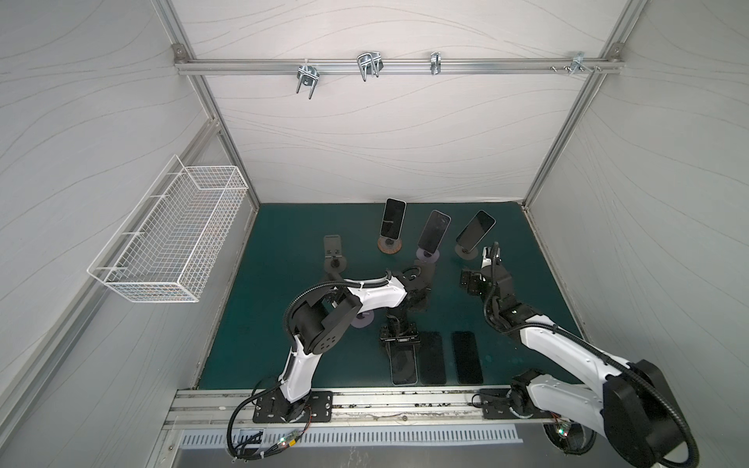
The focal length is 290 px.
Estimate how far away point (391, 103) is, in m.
0.93
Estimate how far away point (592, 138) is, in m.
0.92
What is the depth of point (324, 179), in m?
1.19
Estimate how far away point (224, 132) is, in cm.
98.3
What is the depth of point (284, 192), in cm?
123.1
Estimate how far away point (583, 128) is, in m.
0.96
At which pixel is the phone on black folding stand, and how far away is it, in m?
(468, 366), 0.816 m
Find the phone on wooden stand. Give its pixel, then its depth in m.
(396, 207), 1.008 m
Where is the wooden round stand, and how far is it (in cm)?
(388, 247), 110.1 cm
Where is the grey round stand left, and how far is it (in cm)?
(334, 263), 105.8 cm
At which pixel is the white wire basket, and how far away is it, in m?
(167, 245), 0.701 m
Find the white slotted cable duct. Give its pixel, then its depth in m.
(453, 435), 0.714 m
